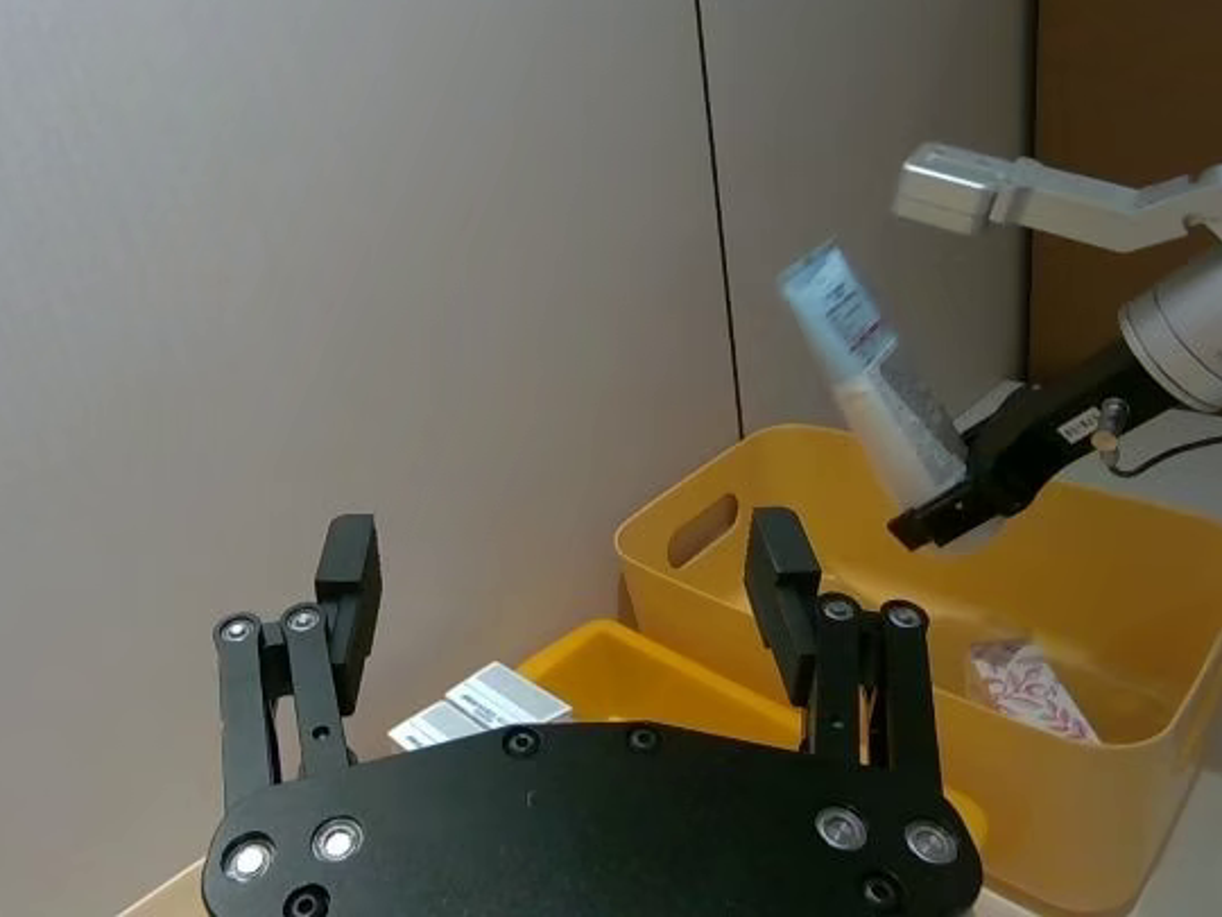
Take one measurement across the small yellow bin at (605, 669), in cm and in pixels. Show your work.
Actual size ≈ 13.5 cm
Opposite edges: (529, 660), (757, 692)
Apparent size = √((757 − 529)² + (692 − 660)²) = 230 px
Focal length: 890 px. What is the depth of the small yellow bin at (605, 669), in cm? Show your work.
Distance = focal length × actual size / apparent size = 890 × 13.5 / 230 = 52.2 cm
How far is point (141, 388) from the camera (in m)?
0.37
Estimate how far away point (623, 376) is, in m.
0.55
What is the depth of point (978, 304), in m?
0.86
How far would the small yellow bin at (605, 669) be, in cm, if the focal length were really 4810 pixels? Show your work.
Distance = focal length × actual size / apparent size = 4810 × 13.5 / 230 = 282.3 cm
